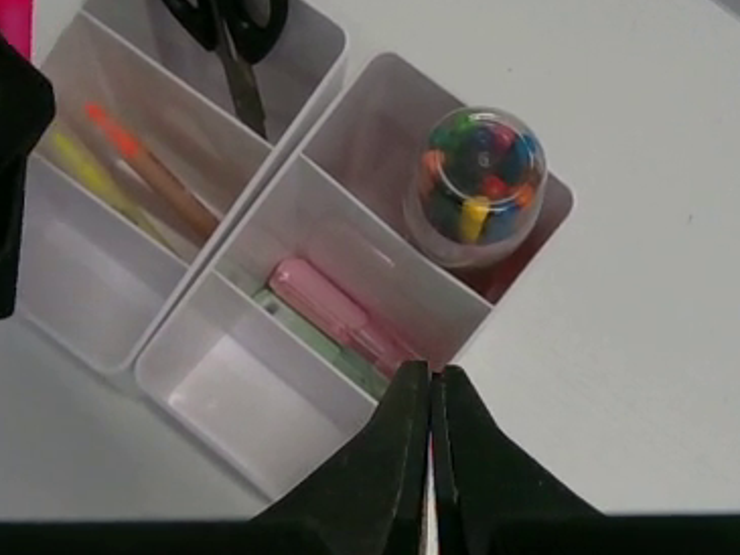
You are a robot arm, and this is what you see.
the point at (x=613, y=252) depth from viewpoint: 42.7 cm
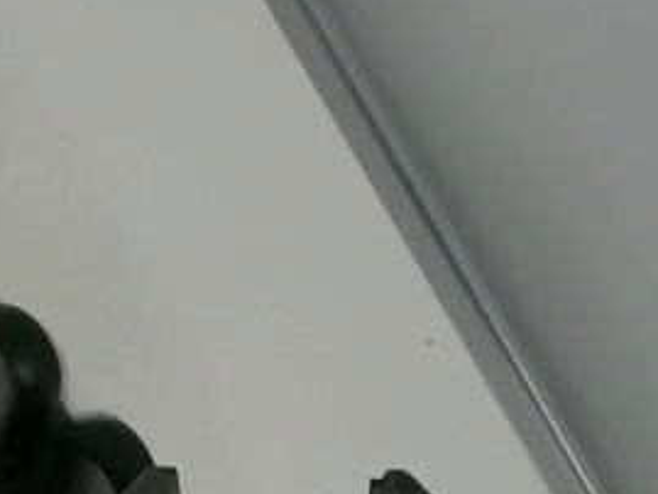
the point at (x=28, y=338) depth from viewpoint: 17.0 cm
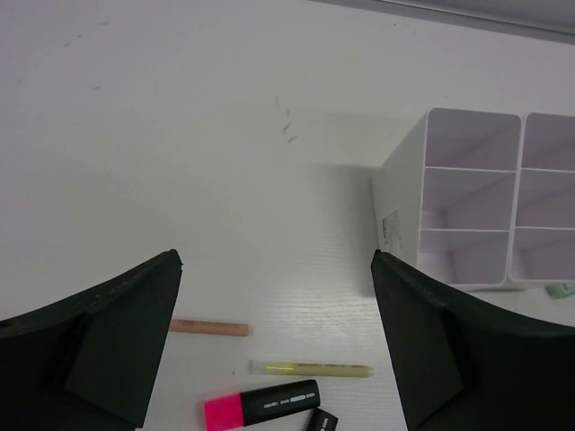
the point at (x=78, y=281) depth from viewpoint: 33.2 cm
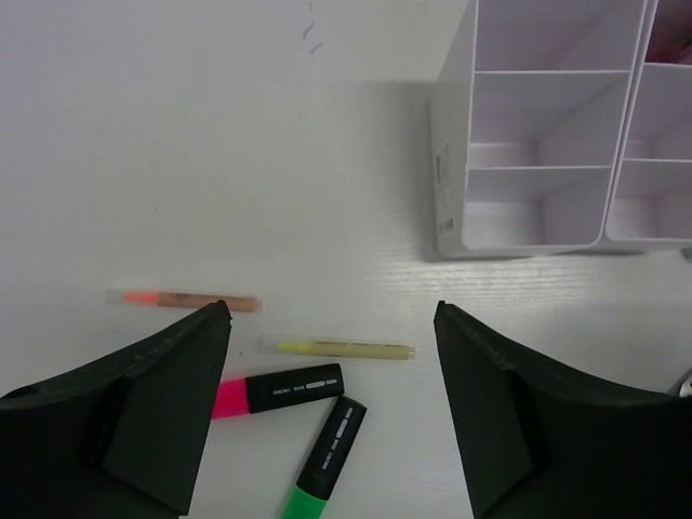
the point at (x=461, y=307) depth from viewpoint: 34.1 cm
